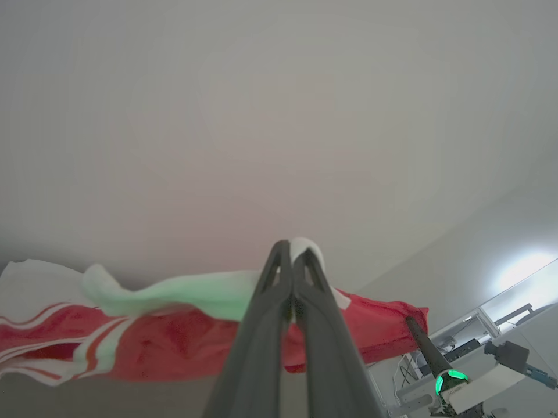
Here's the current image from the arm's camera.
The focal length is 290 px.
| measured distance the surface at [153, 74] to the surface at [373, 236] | 44 cm |
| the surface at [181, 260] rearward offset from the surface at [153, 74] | 17 cm |
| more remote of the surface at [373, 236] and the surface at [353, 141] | The surface at [373, 236] |
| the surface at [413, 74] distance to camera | 34 cm |
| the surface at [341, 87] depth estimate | 33 cm |
